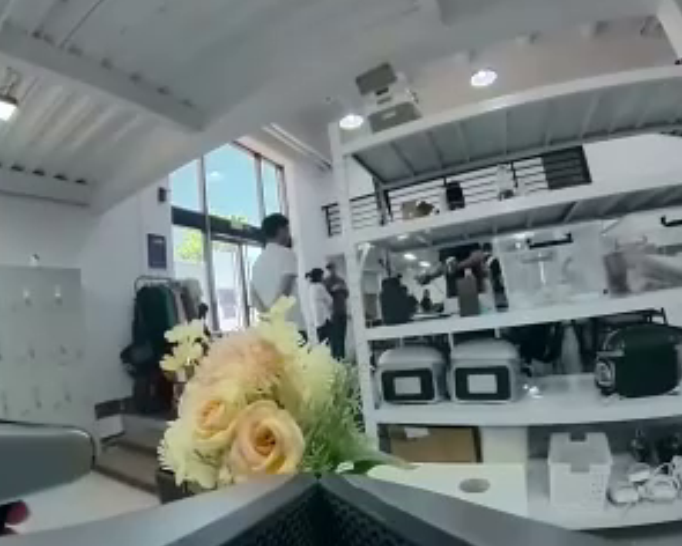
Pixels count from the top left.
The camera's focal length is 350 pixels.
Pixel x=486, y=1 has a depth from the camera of 1.703 m.
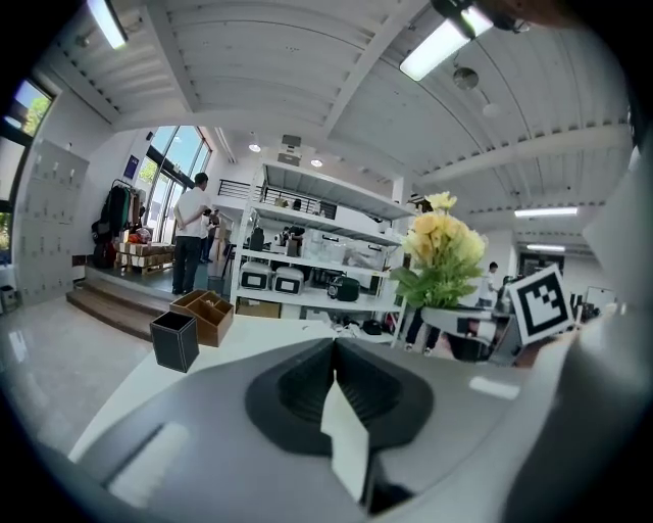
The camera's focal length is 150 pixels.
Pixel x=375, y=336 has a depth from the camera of 1.793 m.
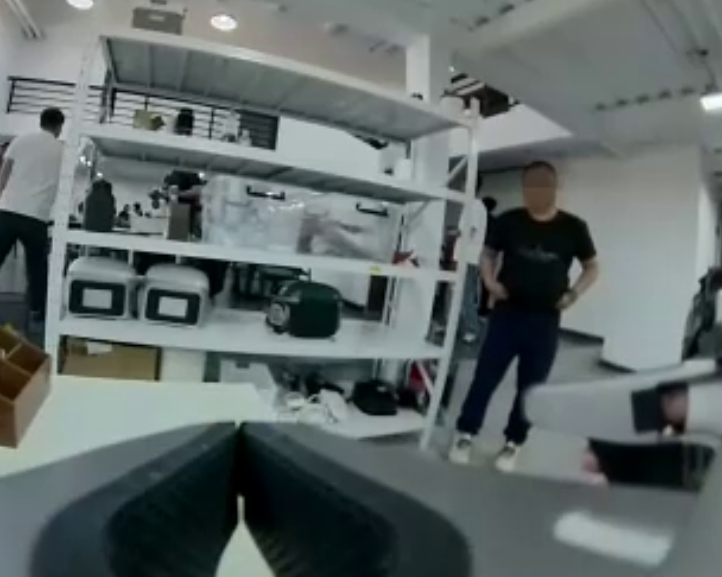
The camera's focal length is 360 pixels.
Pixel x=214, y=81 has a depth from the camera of 1.459 m.
